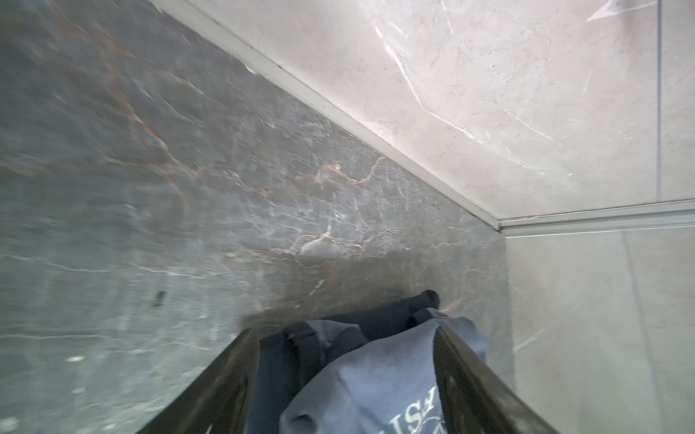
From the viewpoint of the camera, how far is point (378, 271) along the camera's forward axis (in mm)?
266

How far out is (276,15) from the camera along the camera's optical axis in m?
0.191

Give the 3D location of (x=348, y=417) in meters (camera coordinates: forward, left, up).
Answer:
(0.134, -0.001, -0.107)

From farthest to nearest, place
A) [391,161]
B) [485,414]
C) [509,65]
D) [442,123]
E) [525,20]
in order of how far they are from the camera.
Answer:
[391,161]
[442,123]
[509,65]
[525,20]
[485,414]

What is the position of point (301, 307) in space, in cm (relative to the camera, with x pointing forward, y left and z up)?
(20.1, 3.7, -7.5)

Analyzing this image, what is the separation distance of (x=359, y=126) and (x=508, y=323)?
471mm

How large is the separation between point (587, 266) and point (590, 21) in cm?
47.0

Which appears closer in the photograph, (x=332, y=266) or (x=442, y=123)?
(x=332, y=266)

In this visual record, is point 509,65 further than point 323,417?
Yes

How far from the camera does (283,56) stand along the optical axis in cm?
22.1

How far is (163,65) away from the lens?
16.3cm

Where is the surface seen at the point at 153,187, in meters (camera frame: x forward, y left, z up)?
(0.150, 0.119, 0.013)

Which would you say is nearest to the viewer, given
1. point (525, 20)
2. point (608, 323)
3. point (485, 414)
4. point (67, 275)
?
point (485, 414)

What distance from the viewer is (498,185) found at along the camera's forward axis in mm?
403

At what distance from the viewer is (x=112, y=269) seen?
133 millimetres

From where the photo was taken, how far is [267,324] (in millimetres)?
181

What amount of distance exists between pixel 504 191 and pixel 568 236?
0.668ft

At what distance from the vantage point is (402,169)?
12.78 inches

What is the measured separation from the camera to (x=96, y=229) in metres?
0.131

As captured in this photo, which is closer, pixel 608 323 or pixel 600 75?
pixel 600 75

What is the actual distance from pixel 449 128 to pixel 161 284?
0.305 m

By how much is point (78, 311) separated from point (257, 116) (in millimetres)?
157

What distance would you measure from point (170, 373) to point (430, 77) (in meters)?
0.288
